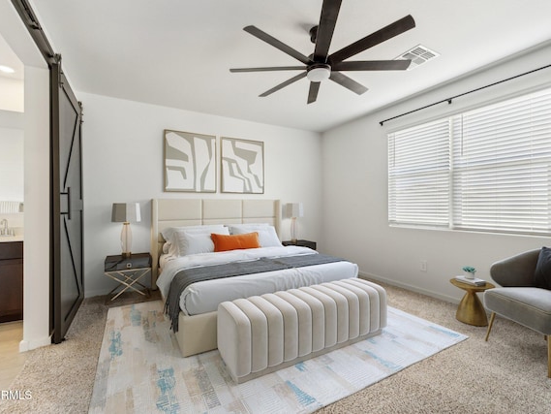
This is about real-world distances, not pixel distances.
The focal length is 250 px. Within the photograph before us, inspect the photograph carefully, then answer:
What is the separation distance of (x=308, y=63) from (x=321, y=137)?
3296mm

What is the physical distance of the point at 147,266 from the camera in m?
3.21

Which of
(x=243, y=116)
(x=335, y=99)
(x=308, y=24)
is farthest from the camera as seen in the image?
(x=243, y=116)

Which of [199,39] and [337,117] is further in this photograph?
[337,117]

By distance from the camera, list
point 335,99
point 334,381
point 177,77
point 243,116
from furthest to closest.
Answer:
point 243,116
point 335,99
point 177,77
point 334,381

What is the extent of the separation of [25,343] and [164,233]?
1817 mm

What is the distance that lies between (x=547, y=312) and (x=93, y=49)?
14.3 feet

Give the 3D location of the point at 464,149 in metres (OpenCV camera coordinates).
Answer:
(2.30, -0.70, 3.12)

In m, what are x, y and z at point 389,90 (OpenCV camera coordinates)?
(1.51, -1.54, 3.36)

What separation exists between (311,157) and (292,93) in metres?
1.94

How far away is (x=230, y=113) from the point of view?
4.14 metres

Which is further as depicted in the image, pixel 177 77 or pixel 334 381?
pixel 177 77

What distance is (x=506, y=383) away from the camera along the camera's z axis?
1.75m

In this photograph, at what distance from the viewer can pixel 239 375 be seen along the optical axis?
67.1 inches

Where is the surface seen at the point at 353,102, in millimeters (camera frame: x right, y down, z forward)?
(1149, -1539, 3735)

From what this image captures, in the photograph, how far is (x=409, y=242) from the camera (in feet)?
12.1

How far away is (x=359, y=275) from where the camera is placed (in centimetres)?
437

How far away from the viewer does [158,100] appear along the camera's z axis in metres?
3.60

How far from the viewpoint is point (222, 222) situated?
4.16 metres

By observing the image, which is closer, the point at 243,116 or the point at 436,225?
the point at 436,225

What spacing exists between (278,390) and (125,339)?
151 centimetres

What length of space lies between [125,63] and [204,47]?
971 mm

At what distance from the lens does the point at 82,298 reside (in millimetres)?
3238
